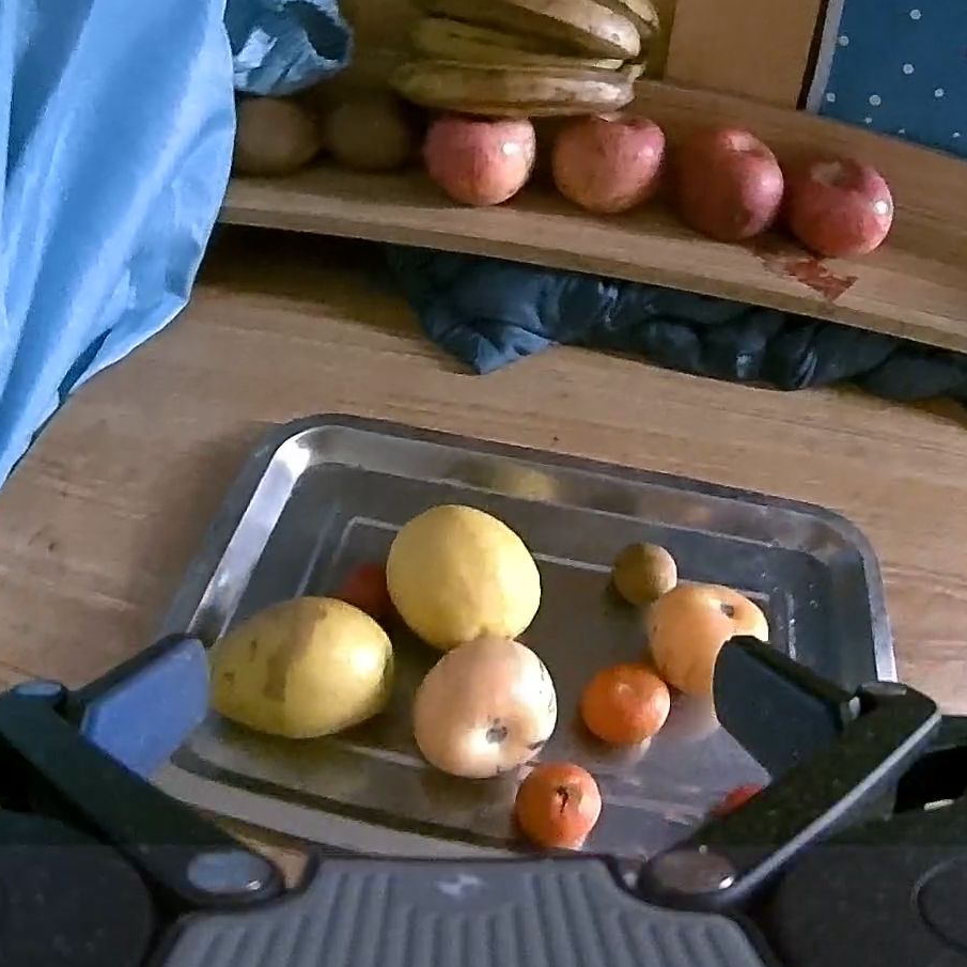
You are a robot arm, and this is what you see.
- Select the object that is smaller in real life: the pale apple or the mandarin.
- the mandarin
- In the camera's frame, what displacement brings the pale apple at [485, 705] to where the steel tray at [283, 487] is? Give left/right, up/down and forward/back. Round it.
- left: 4 in, up: 3 in, forward: 4 in
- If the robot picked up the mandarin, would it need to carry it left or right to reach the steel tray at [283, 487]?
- left
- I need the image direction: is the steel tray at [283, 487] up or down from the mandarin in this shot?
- up
